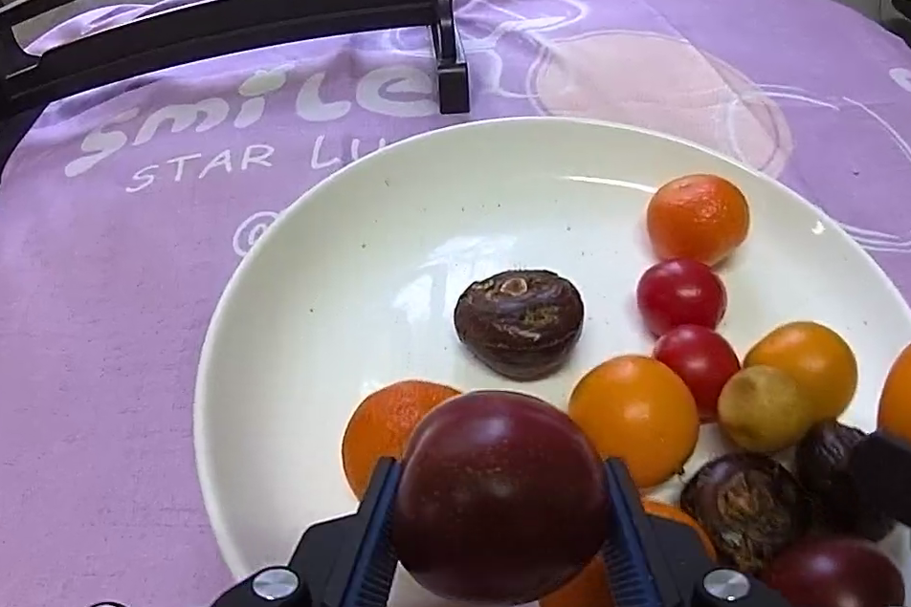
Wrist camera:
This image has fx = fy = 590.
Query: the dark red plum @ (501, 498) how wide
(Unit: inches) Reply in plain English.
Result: Somewhere near 1.4in.
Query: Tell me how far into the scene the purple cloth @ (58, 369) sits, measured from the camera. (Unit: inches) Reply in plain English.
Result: 7.7in.
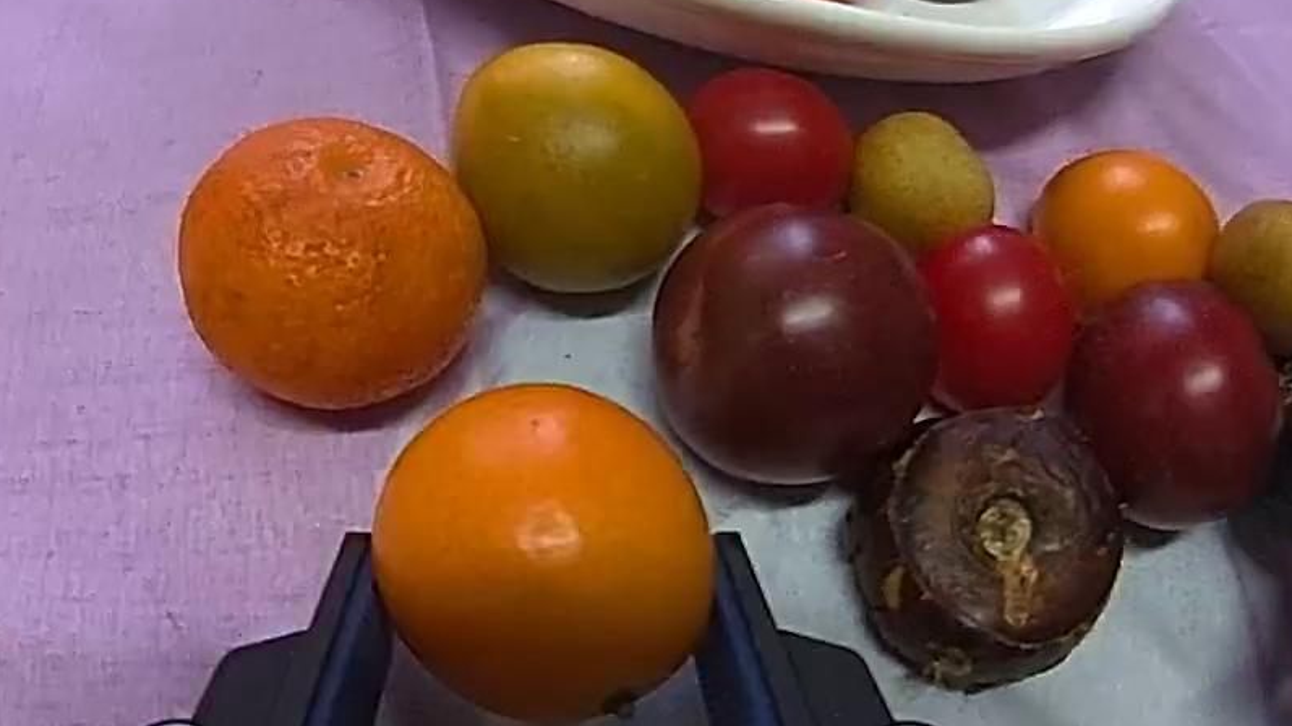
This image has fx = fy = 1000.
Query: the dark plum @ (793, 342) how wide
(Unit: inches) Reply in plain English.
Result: Somewhere near 1.5in.
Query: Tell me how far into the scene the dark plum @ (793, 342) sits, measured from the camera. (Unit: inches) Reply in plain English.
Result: 4.9in.
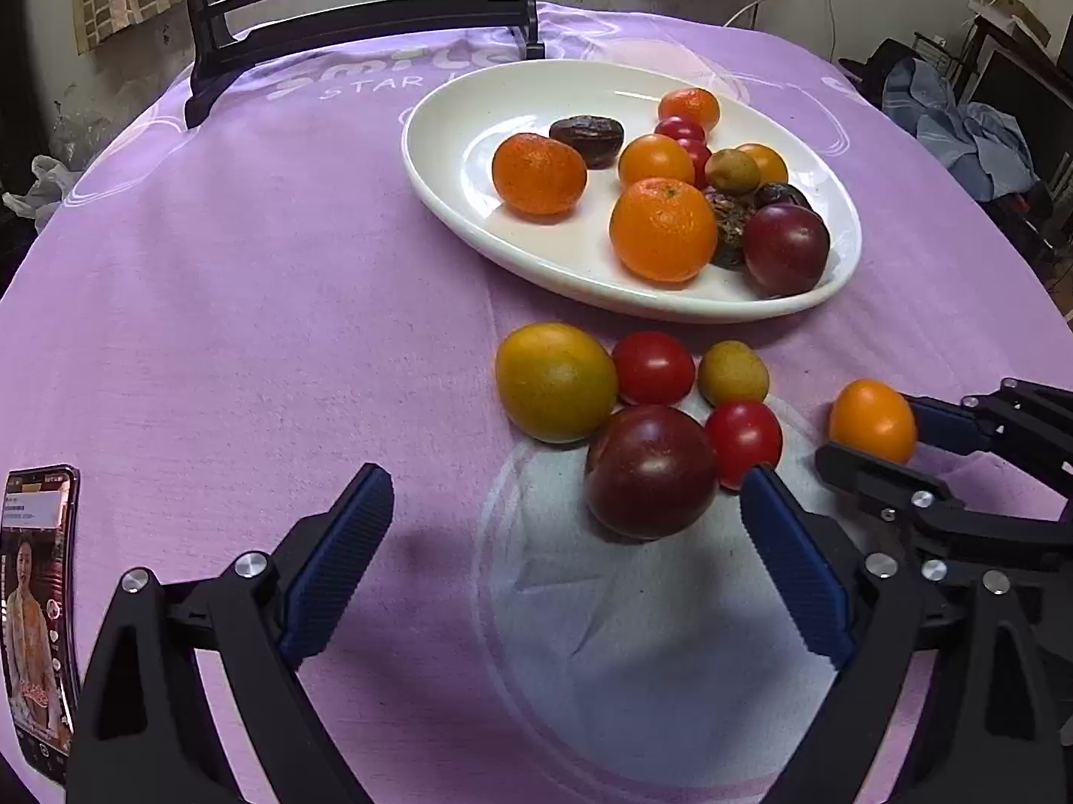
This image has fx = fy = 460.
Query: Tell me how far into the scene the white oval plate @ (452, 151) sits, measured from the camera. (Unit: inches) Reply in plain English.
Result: 9.2in.
